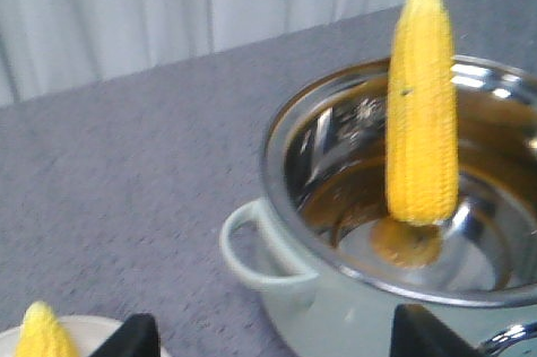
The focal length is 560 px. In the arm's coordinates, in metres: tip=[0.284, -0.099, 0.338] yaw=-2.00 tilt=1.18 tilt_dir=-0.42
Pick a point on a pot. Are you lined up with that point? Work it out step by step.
Pot: pixel (517, 271)
Spot straight below the gripper: below the picture
Gap right in the picture ≈ 0.177 m
Gap up in the picture ≈ 0.191 m
Picture right, in the arm's axes = (cos(yaw), sin(yaw)) = (cos(-2.00), sin(-2.00)) = (-0.416, -0.909)
Picture up, in the arm's axes = (-sin(yaw), cos(yaw)) = (0.909, -0.416)
Move = gap right × picture right + gap up × picture up = 0.177 × (-0.416, -0.909) + 0.191 × (0.909, -0.416) = (0.100, -0.240) m
New position = tip + move = (0.284, -0.099) + (0.100, -0.240) = (0.384, -0.339) m
Distance to move = √(0.100² + (-0.240)²) = 0.260 m
Lined up (within 0.02 m)? 0.260 ≥ 0.02, so no
